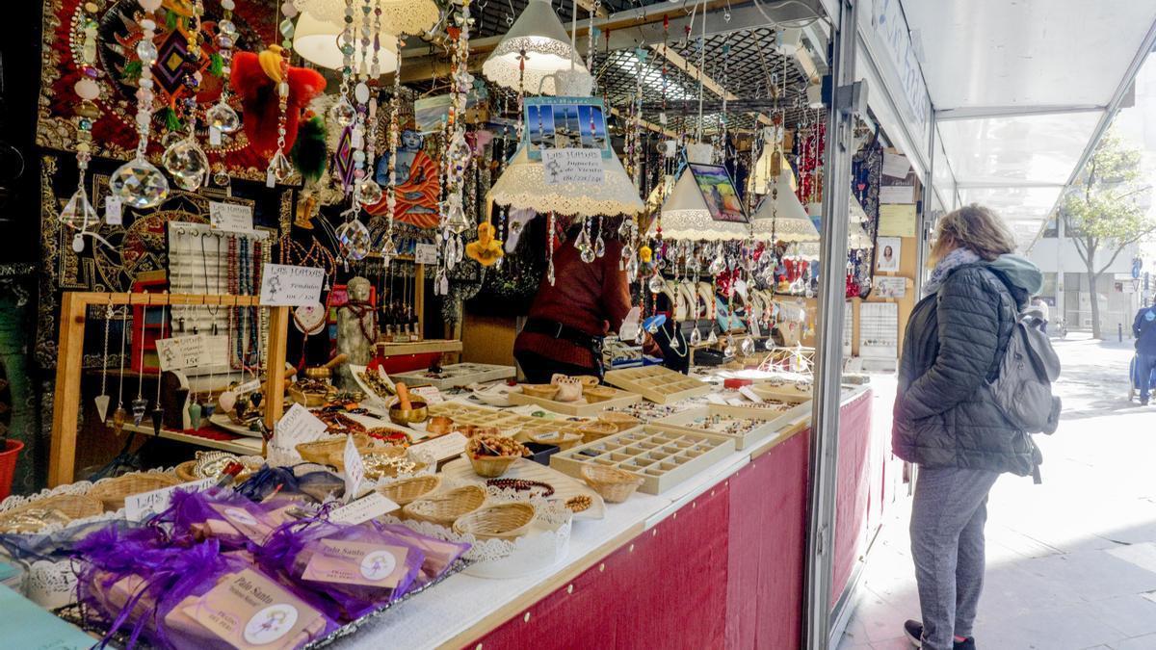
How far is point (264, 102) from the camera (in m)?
1.71
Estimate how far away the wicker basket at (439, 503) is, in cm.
131.9
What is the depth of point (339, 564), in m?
0.90
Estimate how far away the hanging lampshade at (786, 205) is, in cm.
305.1
